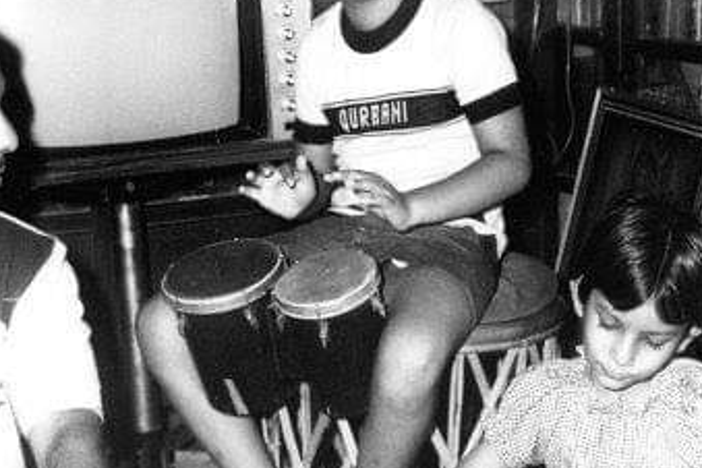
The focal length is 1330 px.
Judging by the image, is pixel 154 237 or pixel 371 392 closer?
pixel 371 392

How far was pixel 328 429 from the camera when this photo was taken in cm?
298

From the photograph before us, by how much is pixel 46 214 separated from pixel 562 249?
4.45ft

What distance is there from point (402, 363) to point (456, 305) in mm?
153

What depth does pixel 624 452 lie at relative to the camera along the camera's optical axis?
2.05m

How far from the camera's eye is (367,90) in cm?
272

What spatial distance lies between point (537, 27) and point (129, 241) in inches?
54.5

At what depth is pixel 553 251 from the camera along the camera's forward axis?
3.91 meters

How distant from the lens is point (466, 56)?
2.64 metres

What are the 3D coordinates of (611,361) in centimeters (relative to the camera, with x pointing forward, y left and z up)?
(201, -39, -19)

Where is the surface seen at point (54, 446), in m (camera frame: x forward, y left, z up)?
(1.84, 0.41, -0.30)

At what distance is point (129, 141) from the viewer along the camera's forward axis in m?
3.20

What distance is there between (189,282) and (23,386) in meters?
0.62

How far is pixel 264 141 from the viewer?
10.7ft

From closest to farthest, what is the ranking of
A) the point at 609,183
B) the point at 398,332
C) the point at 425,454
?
the point at 398,332, the point at 425,454, the point at 609,183

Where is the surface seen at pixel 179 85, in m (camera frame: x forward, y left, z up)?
(3.22, 0.42, 0.36)

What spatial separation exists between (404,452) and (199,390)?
1.37 feet

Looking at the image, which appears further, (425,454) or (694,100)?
(694,100)

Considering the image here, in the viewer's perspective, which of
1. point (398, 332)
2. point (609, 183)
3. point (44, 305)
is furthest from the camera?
point (609, 183)

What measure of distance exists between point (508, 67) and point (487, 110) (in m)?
0.10

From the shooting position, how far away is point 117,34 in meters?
3.14

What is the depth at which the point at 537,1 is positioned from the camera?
3839mm

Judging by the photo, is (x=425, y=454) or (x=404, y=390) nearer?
(x=404, y=390)
